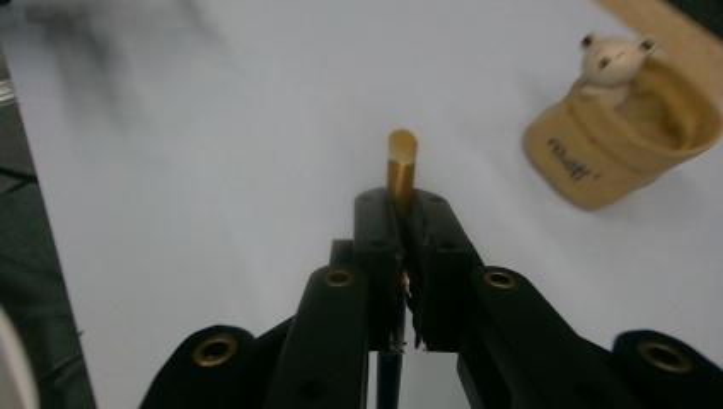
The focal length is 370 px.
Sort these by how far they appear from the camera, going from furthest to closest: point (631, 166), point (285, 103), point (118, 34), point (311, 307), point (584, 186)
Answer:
point (118, 34) > point (285, 103) > point (584, 186) > point (631, 166) > point (311, 307)

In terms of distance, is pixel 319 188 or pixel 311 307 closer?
pixel 311 307

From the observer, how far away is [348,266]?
3.02 inches

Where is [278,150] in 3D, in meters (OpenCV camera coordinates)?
(-0.061, -0.041, 0.279)

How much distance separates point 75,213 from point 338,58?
232 millimetres

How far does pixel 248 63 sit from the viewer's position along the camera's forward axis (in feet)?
1.036

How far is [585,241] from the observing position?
0.829 feet

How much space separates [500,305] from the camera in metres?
0.064

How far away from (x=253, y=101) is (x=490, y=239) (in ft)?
0.691

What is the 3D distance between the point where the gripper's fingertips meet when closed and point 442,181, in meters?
0.168

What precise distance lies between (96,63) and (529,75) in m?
0.369

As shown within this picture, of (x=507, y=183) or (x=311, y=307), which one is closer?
(x=311, y=307)

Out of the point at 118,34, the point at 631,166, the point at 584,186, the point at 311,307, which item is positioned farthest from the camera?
the point at 118,34

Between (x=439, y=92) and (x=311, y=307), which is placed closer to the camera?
(x=311, y=307)

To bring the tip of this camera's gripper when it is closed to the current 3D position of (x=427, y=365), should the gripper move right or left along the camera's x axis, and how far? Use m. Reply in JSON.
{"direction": "right", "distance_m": 0.031}

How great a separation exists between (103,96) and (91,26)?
0.280ft

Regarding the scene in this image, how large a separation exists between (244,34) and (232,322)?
0.818 ft

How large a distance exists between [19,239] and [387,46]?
0.332m

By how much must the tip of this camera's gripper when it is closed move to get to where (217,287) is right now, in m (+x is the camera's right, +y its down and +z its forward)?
(-0.099, 0.044, 0.122)

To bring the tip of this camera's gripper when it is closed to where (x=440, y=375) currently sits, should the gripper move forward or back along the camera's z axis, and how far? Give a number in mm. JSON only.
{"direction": "forward", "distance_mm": 102}

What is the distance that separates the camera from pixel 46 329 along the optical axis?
0.794 feet

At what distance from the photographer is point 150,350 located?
217 mm

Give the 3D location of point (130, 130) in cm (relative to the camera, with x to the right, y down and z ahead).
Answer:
(-17.7, -5.8, 28.3)

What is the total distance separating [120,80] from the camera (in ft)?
0.994

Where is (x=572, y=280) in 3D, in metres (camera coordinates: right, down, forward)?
(0.139, 0.049, 0.241)

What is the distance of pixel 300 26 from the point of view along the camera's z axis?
33.7 centimetres

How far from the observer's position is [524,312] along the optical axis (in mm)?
62
